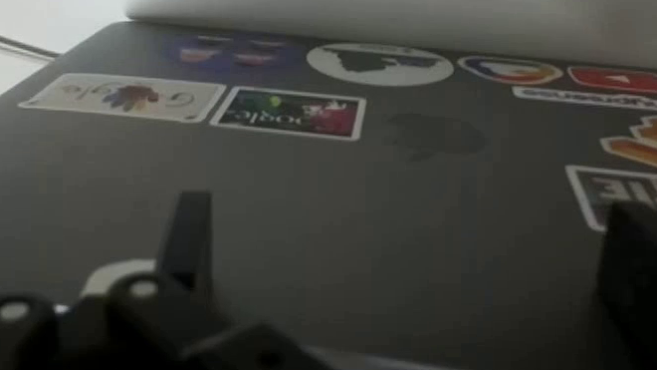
- Distance, the surface at 150,309 to the surface at 557,201?
- 132 millimeters
- Can you tell if the surface at 150,309 is closer to the camera than the surface at 557,201? Answer yes or no.
- yes
- Give me the range from the camera to the surface at 353,27.
- 342 millimeters
- how much further is the surface at 252,10 than the surface at 226,261 from the cam
- 174 millimeters
- What's the depth of the surface at 375,234 in this frame?
- 183 millimeters
- Find the depth of the surface at 638,177.
- 225 millimeters
- Estimate the distance that separates the surface at 226,261 and the surface at 638,177.
- 129 millimeters
